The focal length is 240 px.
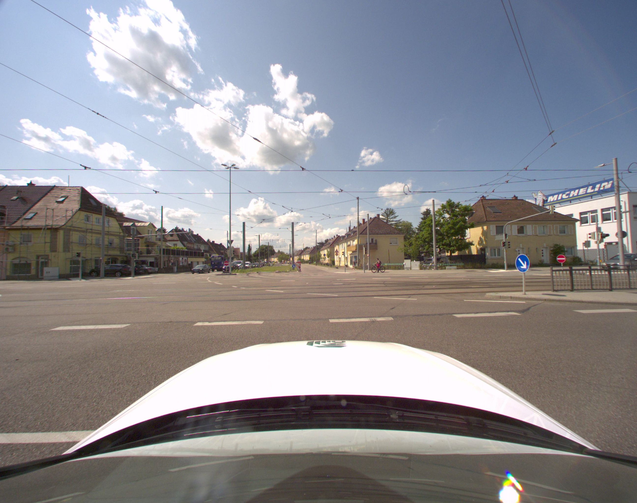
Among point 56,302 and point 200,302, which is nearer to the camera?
point 200,302

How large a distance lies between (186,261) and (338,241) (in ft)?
131

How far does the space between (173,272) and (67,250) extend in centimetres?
1417

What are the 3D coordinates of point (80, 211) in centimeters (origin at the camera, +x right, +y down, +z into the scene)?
(-3243, -510, 3185)

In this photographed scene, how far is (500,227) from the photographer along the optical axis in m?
31.2

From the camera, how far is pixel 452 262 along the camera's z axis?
32.0m

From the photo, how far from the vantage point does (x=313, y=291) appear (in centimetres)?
1101

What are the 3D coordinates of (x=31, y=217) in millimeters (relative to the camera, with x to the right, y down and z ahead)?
(-37132, -4080, 30334)

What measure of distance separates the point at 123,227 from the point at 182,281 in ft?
105

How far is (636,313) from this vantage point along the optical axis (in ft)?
17.8

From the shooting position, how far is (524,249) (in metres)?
31.5

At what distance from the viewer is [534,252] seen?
31330 millimetres

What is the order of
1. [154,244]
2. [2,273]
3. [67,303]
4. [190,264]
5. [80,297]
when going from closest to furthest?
[67,303]
[80,297]
[2,273]
[154,244]
[190,264]

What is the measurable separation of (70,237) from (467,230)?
5328 cm

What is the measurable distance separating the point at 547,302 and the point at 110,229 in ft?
162

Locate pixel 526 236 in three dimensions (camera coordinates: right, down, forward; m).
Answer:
(26.76, -1.77, 31.31)

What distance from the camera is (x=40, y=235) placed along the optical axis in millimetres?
29216

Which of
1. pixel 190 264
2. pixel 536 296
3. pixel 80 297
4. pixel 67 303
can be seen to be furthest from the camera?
pixel 190 264

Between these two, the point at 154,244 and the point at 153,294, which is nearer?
the point at 153,294

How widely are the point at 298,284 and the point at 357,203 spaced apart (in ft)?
94.5

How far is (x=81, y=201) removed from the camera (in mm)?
32870

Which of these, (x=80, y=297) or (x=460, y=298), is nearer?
(x=460, y=298)

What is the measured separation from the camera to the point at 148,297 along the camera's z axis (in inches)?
404
